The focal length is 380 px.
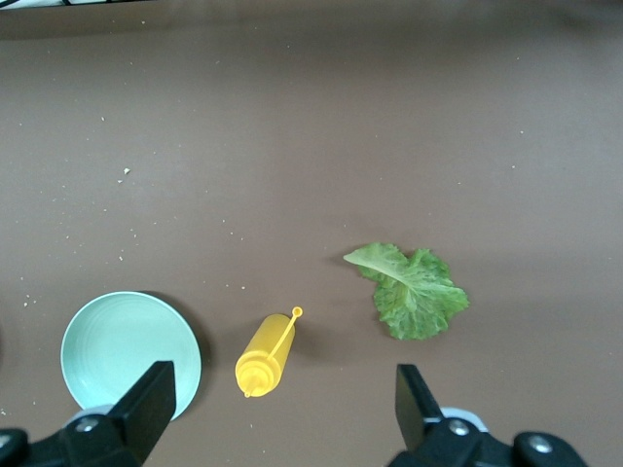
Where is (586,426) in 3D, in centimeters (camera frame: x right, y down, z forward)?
(37.3, 26.2, 51.2)

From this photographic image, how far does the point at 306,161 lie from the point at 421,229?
0.179 m

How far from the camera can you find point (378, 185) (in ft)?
1.644

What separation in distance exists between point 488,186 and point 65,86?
58.8 cm

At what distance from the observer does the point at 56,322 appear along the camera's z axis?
1.778 ft

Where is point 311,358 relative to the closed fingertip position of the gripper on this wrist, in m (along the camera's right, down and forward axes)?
(0.007, 0.113, 0.361)

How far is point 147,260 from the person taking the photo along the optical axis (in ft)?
1.728

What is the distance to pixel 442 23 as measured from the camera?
1.578 ft

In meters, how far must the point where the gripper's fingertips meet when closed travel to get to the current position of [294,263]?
0.353

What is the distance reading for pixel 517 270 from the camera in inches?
19.68

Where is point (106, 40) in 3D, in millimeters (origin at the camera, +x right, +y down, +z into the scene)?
(-281, -264, 505)

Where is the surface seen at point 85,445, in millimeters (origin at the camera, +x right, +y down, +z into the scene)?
(-59, 54, 97)

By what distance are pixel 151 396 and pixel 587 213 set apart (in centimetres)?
55.6

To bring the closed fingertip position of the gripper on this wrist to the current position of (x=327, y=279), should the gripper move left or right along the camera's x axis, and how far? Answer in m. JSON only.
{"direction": "right", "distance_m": 0.029}

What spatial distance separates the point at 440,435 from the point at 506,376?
1.609 ft

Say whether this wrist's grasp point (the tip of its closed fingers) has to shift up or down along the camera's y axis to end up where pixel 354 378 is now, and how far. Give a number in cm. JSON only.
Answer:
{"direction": "down", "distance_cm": 14.1}

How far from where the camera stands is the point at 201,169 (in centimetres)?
51.2

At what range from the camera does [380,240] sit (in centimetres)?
50.7

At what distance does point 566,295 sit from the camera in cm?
49.9

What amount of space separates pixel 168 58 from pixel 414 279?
44.0 cm

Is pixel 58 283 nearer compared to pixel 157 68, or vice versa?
pixel 157 68

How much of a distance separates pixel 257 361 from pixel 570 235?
1.413 feet

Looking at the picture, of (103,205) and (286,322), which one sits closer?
(286,322)

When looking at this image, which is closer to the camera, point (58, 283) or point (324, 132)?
point (324, 132)

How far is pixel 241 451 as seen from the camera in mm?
542
